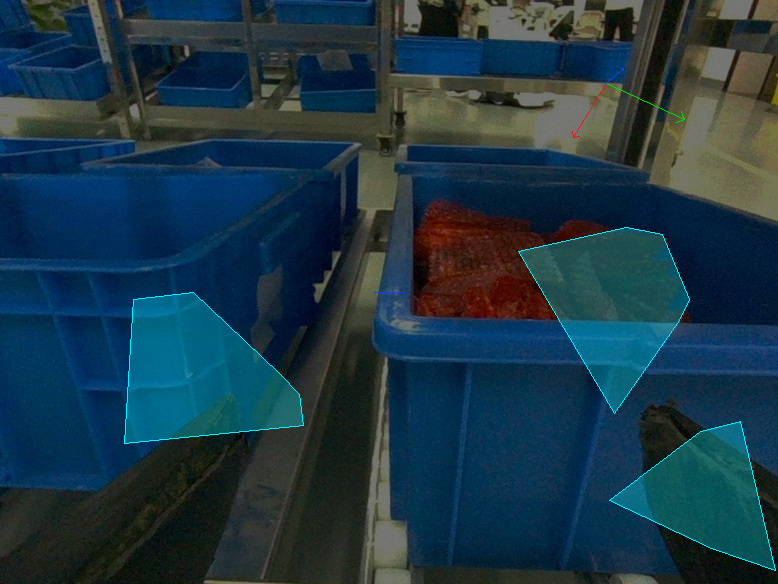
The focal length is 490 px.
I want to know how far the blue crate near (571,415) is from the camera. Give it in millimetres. About 237mm from the camera.
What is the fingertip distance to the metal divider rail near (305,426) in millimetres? 301mm, roughly.
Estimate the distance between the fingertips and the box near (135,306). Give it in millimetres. 228mm in a straight line.
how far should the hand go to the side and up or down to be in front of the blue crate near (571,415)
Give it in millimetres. I'd say 75mm to the right and 97mm down.
